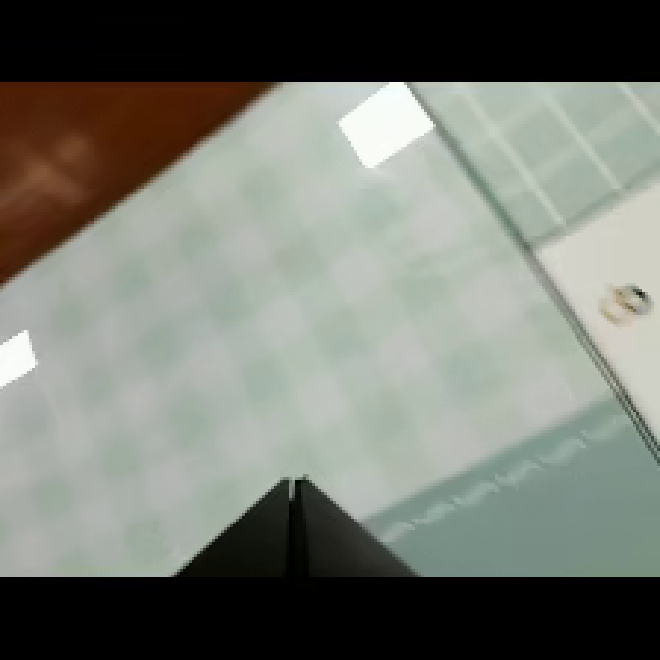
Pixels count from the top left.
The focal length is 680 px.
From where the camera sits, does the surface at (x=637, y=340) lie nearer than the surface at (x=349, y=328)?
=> yes
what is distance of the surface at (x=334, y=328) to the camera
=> 58.2 cm
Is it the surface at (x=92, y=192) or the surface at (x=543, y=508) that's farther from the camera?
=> the surface at (x=92, y=192)
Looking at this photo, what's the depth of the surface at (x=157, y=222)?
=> 66.3 cm
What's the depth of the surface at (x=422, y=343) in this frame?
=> 55.2 cm
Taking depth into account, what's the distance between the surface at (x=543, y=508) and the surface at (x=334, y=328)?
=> 21.9 cm
